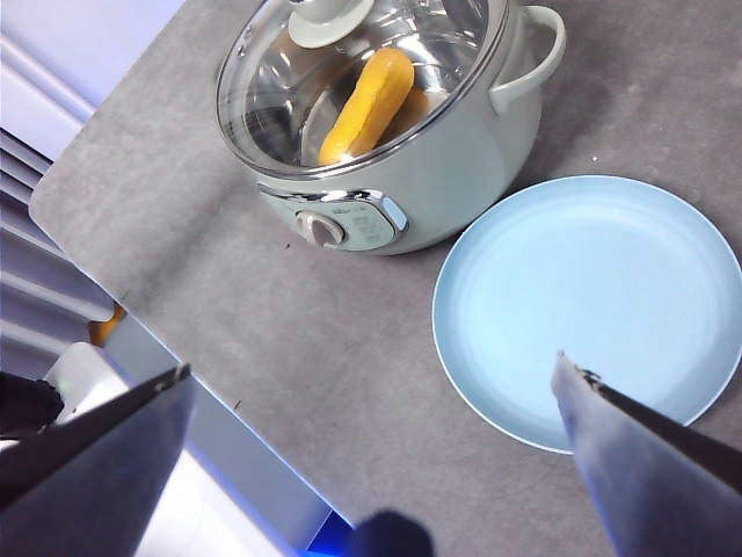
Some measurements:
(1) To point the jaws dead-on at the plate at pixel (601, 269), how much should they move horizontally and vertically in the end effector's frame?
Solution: 6.3 inches to the right and 2.3 inches down
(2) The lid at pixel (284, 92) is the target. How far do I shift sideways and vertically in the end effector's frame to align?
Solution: 3.3 inches to the left and 2.2 inches up
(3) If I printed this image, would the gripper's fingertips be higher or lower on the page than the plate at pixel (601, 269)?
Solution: lower
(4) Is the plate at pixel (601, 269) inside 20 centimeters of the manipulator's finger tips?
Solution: no
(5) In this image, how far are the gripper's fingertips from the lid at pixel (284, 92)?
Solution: 15.4 inches
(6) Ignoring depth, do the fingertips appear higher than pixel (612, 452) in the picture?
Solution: yes
